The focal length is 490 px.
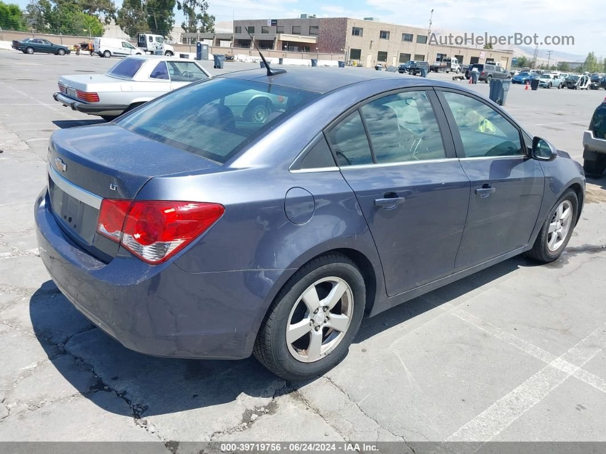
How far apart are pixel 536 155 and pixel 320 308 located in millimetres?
2500

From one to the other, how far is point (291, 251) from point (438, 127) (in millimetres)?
1600

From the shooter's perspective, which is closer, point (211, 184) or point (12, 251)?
point (211, 184)

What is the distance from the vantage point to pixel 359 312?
3031mm

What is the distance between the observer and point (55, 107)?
12.9 meters

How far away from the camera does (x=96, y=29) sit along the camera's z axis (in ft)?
252

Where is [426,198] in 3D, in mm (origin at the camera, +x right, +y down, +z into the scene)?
(784, -181, 3137)

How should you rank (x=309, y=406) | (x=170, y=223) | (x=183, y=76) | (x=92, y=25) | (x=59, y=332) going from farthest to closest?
(x=92, y=25) > (x=183, y=76) > (x=59, y=332) > (x=309, y=406) > (x=170, y=223)

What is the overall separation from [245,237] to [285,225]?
223 millimetres

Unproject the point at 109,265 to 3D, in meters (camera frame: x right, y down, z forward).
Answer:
(-0.93, 0.18, 2.37)

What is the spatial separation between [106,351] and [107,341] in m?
0.12

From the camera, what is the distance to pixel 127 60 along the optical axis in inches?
432

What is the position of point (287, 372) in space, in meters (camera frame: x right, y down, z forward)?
(-0.08, 0.81, 2.74)

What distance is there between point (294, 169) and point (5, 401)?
6.34ft

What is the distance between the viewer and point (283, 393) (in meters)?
2.82

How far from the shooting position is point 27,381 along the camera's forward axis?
2.74 meters

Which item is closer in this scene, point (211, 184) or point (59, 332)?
point (211, 184)

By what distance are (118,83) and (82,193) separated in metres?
8.21

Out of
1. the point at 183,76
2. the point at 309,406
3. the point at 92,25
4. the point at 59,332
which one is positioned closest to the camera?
the point at 309,406

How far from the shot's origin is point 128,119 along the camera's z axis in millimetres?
3471

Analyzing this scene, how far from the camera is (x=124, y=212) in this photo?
230cm

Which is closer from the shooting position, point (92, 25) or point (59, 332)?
point (59, 332)

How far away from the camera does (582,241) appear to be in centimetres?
573
